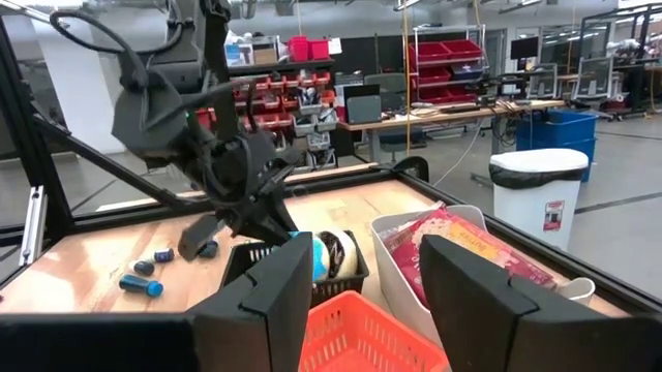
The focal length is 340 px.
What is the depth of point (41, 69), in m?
4.122
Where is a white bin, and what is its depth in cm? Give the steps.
Pixel: (536, 175)
Edges: (492, 180), (576, 202)
Span in the image = sqrt((576 - 492)^2 + (202 - 180)^2) = 87 px
True span: about 43.4 cm
Depth = focal length * true span / span in the image = 340 * 43.4 / 87 = 169.6 cm
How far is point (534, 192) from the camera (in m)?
1.588
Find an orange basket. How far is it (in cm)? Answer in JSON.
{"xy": [359, 341], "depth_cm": 29.5}
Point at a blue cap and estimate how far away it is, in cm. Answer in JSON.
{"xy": [155, 287], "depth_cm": 41.7}
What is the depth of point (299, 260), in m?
0.083
